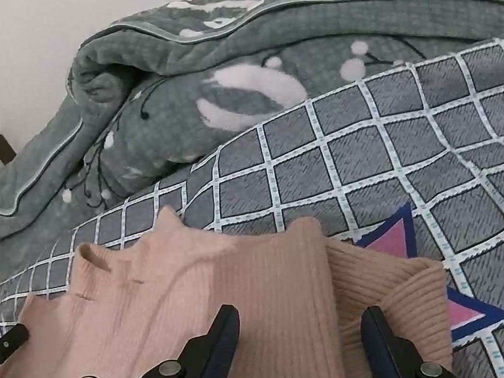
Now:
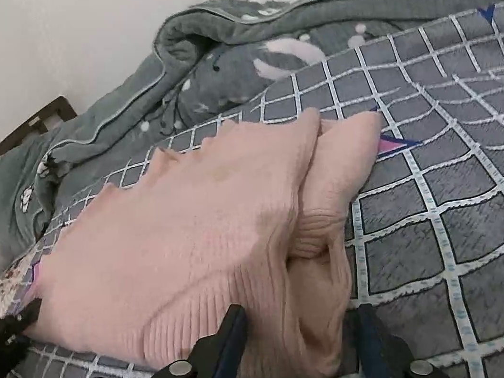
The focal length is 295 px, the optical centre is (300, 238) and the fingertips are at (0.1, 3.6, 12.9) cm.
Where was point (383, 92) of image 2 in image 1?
[410, 165]
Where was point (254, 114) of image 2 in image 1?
[204, 200]
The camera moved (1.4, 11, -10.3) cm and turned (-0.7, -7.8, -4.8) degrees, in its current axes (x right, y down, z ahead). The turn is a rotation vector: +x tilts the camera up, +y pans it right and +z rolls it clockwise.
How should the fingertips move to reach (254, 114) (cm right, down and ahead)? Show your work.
Match in image 1: (204, 200)
Lens distortion: too large to triangulate
Depth by eye: about 32.0 cm
Right of the camera: about -5.4 cm
Down from the camera: about -14.5 cm
Offset = (right, down, depth) - fingertips = (-5.4, -14.5, 32.0) - (0.1, 3.6, 12.9) = (-5.5, -18.1, 19.1) cm
Between the fingers? no
